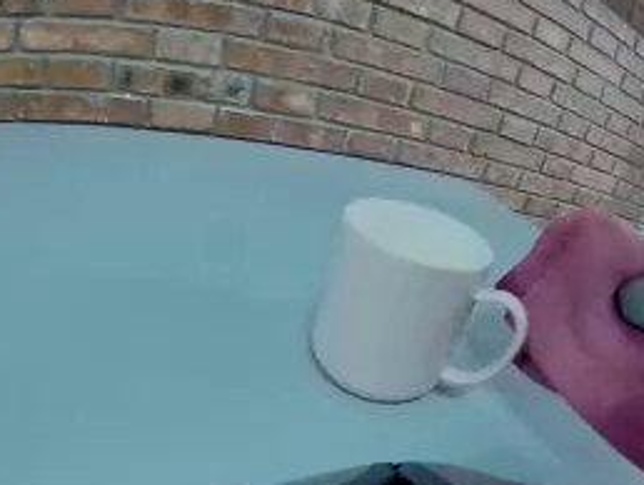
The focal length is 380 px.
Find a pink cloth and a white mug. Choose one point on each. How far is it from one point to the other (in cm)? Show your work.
Pink cloth: pixel (615, 371), depth: about 16.5 cm
White mug: pixel (395, 308), depth: about 17.1 cm
Gap in the image plane: about 11.4 cm
Depth gap = 17.1 - 16.5 = 0.6 cm
Straight-line distance = sqrt(gap in the image plane^2 + depth gap^2) = sqrt(11.4^2 + 0.6^2) = 11.4 cm
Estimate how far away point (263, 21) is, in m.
0.546
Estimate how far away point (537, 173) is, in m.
0.912
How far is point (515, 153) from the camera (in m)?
0.856
